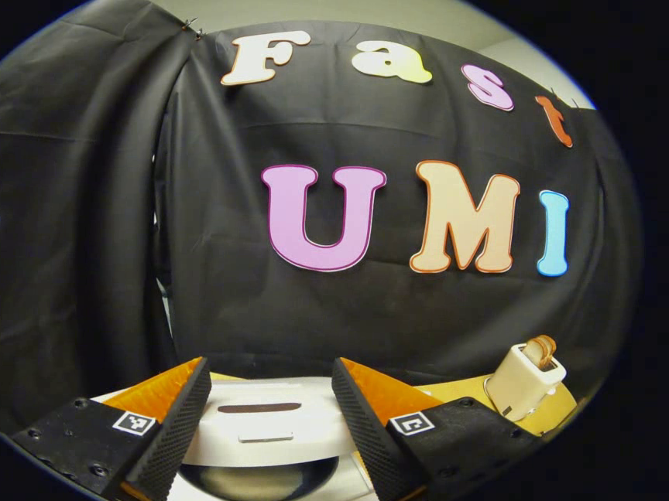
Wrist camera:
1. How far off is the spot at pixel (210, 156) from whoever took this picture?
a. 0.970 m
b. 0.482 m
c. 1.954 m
b
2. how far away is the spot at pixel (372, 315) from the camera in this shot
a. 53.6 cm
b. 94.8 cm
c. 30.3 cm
a
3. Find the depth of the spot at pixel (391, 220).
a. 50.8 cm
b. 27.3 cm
a
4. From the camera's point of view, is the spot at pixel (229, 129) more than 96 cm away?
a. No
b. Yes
a
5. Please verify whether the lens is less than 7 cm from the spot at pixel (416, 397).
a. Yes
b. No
b
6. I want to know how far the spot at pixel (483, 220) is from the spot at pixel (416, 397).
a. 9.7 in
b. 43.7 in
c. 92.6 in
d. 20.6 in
d
